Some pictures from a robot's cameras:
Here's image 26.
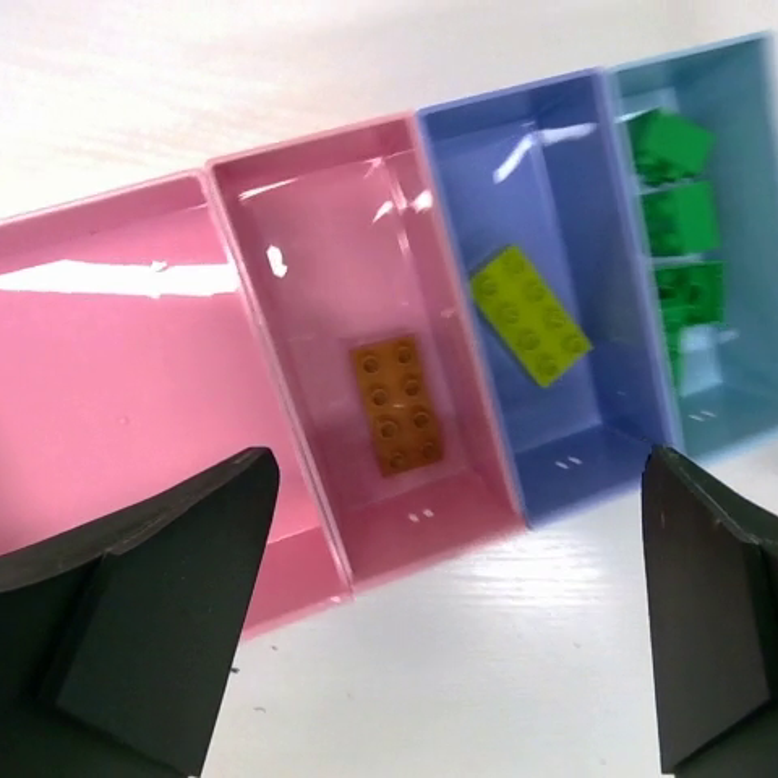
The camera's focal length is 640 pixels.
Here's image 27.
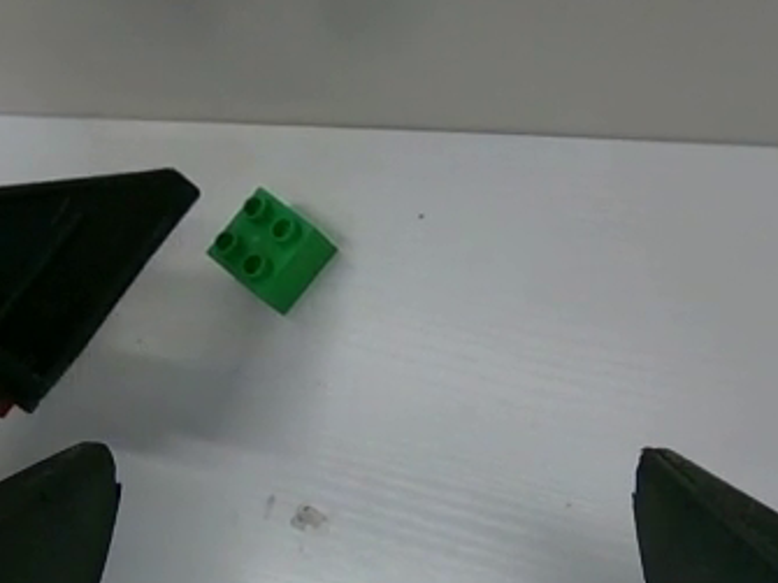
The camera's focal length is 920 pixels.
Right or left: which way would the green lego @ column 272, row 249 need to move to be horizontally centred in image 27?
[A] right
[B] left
[A]
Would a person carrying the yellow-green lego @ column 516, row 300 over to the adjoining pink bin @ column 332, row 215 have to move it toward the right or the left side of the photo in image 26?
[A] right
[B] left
[B]
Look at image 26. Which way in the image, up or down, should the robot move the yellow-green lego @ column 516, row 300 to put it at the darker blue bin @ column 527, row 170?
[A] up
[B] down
[A]
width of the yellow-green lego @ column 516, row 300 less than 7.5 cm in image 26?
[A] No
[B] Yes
[B]
